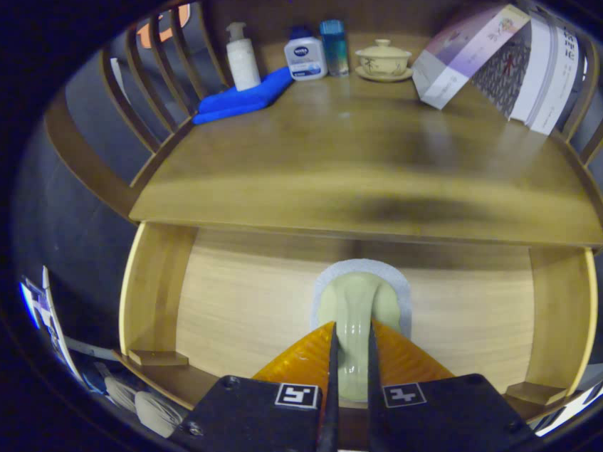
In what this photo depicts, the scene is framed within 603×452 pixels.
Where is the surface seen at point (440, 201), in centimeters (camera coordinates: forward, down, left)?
(14.7, -2.2, -10.1)

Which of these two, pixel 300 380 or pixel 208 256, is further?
pixel 208 256

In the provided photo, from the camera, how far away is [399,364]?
7.6 cm

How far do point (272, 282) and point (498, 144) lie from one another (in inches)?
12.39

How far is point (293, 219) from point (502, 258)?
0.255 metres

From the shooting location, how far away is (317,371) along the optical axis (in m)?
0.078

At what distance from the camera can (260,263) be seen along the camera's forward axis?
0.280 metres

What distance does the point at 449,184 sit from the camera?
152 mm

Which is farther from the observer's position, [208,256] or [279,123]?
[208,256]

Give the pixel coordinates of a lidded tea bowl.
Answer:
[383, 60]

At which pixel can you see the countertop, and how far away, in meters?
(357, 165), 0.185 meters

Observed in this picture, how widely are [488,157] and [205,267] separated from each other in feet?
1.222

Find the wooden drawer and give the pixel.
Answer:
[154, 293]

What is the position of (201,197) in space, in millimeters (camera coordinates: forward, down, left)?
(216, -33, 104)

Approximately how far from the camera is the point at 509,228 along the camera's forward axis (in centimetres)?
11.8

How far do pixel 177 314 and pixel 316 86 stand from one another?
1.465 ft

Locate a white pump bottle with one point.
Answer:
[242,57]

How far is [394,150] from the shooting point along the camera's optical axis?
0.184 metres

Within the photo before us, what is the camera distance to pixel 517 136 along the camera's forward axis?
0.158 meters

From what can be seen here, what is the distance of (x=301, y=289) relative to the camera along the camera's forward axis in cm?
25.0

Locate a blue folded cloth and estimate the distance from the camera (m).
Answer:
(243, 97), 0.283 m

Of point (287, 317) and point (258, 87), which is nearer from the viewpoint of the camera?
point (287, 317)
